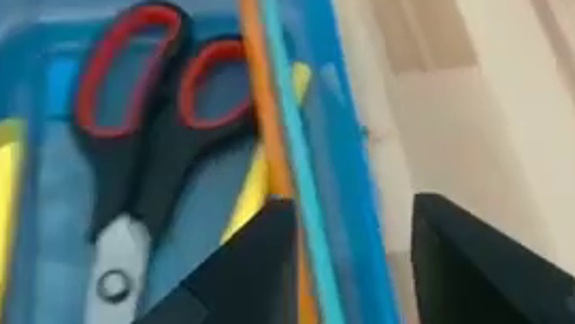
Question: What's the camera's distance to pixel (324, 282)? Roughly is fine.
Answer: Approximately 0.23 metres

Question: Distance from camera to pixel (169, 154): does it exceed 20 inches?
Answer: No

